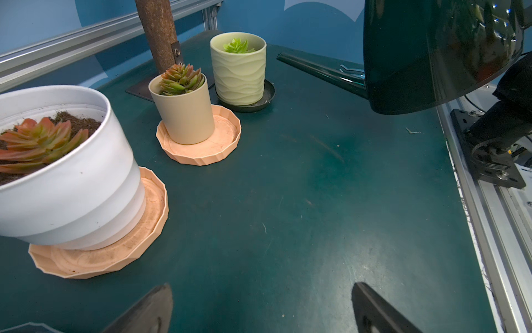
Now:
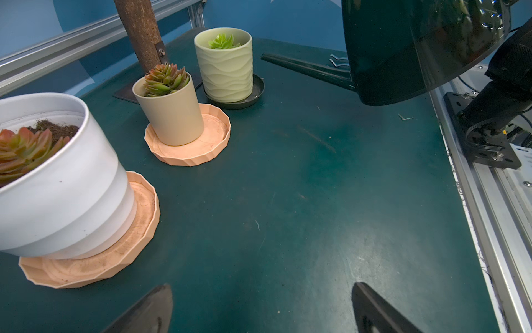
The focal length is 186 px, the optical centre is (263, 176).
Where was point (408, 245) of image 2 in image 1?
[412, 257]
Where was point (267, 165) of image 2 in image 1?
[275, 169]
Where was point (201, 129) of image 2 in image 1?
[211, 130]
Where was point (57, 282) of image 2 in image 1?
[65, 272]
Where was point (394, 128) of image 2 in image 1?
[401, 140]
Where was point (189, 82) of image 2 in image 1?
[204, 83]
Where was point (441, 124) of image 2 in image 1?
[448, 140]
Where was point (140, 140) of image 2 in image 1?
[151, 137]
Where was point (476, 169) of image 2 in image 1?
[481, 186]
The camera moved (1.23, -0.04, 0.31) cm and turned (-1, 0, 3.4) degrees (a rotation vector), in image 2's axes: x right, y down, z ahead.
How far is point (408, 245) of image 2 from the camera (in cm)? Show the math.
Match in image 1: (412, 257)
Lens distortion: small, but non-square pixels can throw off triangulation
Estimated depth: about 22.7 cm
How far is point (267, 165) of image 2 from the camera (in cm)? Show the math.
Match in image 1: (275, 169)
Lens distortion: small
With the camera's turn undone = (275, 169) rotated by (1, 0, -3.4) degrees = (274, 165)
Parallax in x = 274 - 267 = 7 px, too small to triangulate
Estimated depth: about 29.9 cm
